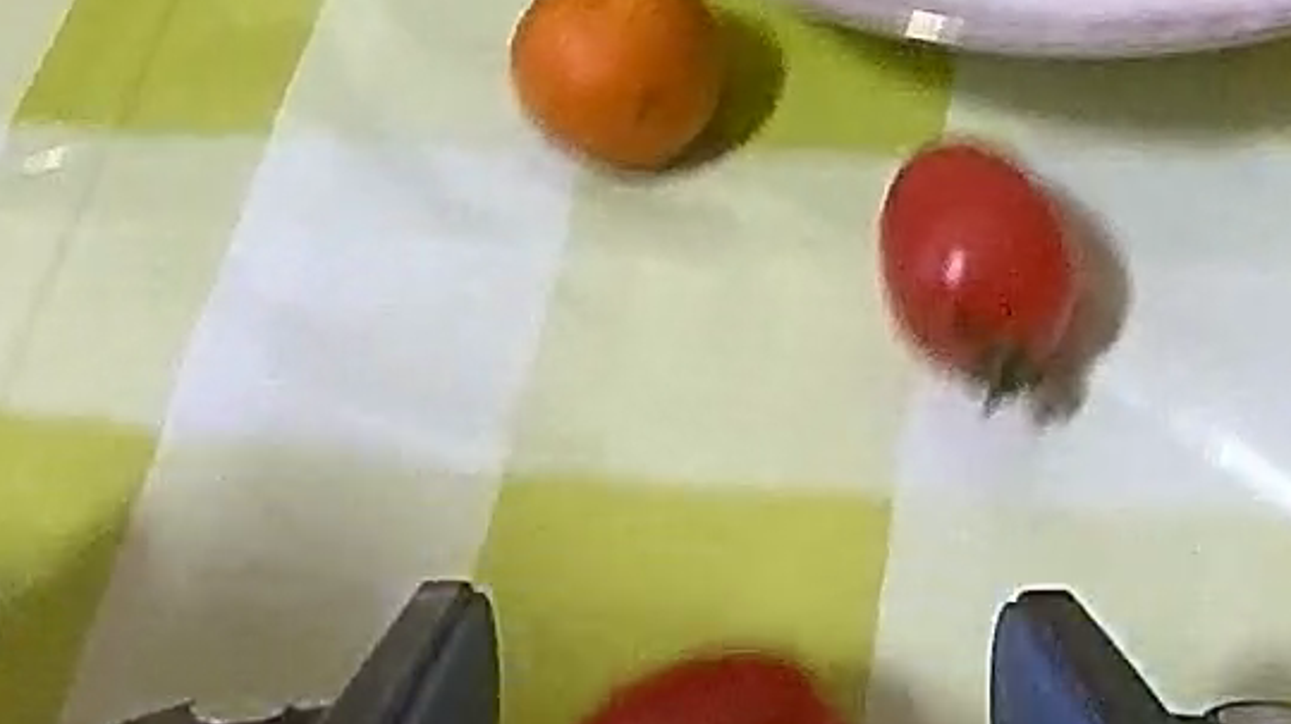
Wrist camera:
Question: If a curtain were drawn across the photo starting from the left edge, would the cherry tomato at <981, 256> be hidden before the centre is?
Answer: No.

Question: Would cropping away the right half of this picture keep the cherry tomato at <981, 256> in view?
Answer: No.

